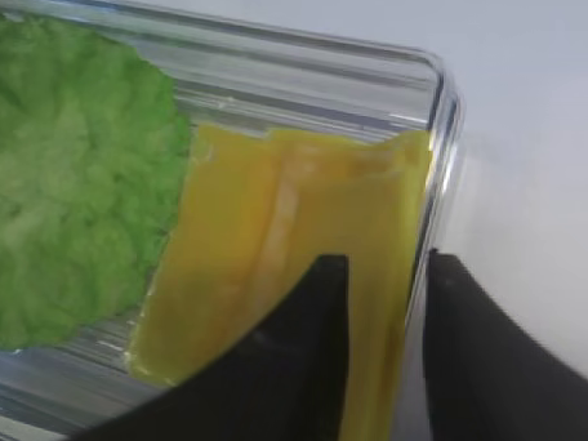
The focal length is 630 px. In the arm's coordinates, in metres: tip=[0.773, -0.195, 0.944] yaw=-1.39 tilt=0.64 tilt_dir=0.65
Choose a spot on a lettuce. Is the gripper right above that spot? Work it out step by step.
Lettuce: at (81, 133)
Spot straight below the gripper: (481, 321)
Offset right in the image ≈ -0.135 m
Offset up in the image ≈ 0.065 m
Image right, in the arm's axes = (cos(yaw), sin(yaw)) = (cos(-1.39), sin(-1.39)) = (0.180, -0.984)
Image up, in the arm's axes = (-sin(yaw), cos(yaw)) = (0.984, 0.180)
Move = offset right * image right + offset up * image up = -0.135 * (0.180, -0.984) + 0.065 * (0.984, 0.180) = (0.040, 0.145) m
Target = tip + move = (0.773, -0.195) + (0.040, 0.145) = (0.813, -0.050) m
Distance to move = sqrt(0.040^2 + 0.145^2) = 0.150 m
Lined up (within 0.02 m)? 0.150 >= 0.02, so no
